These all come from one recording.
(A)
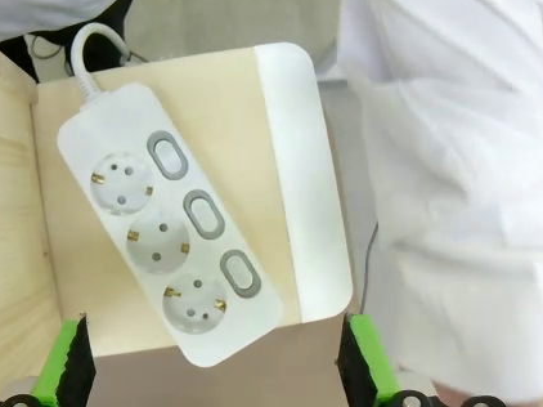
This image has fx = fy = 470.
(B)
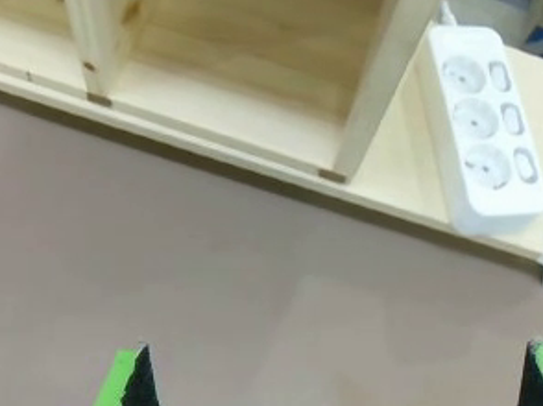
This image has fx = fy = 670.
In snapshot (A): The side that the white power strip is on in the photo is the left.
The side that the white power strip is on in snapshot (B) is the right.
